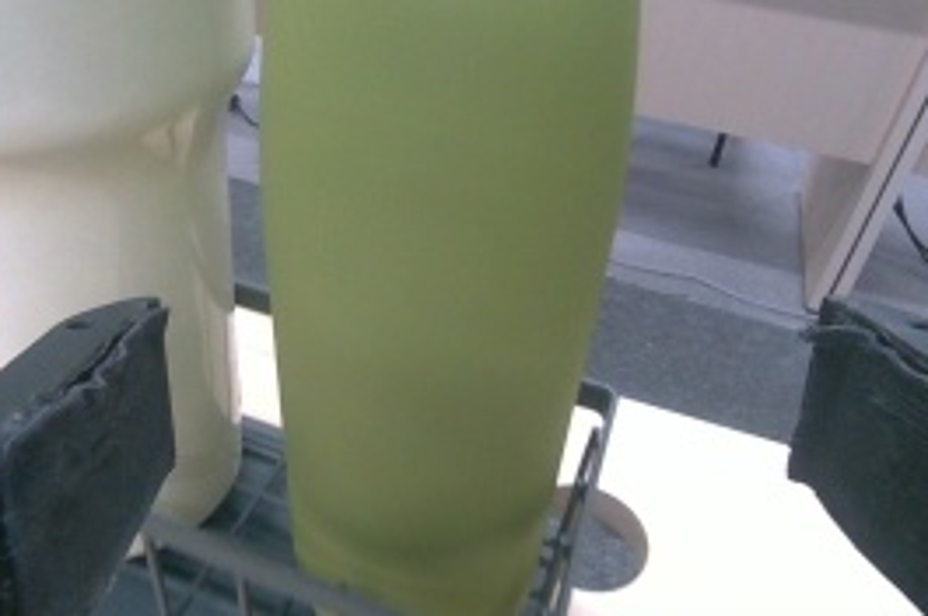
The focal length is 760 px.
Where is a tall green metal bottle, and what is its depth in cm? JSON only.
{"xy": [442, 243], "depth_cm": 12.3}
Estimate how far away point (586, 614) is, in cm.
27.3
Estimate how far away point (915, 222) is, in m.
1.81
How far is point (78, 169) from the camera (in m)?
0.15
